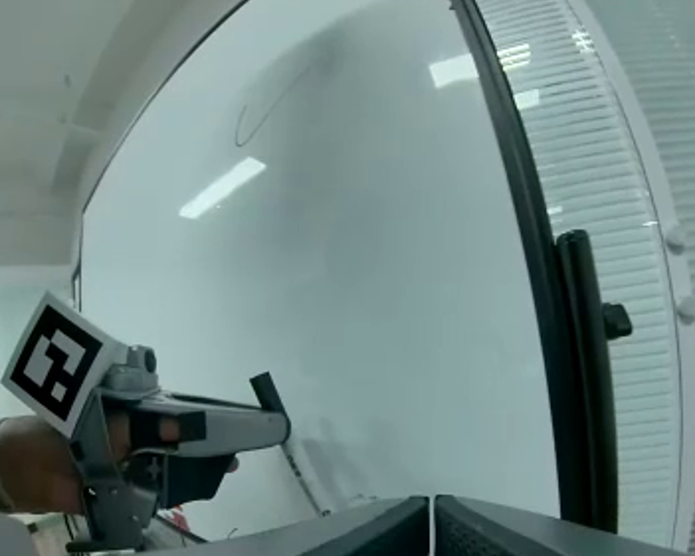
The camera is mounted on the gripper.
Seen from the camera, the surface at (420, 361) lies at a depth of 0.203 m.
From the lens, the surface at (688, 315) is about 0.256 m away.
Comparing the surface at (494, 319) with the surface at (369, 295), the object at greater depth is the surface at (369, 295).
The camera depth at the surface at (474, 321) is 0.184 m.
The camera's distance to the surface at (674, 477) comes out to 0.212 m.
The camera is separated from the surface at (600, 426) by 0.119 m.
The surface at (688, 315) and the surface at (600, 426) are 0.373 m apart.
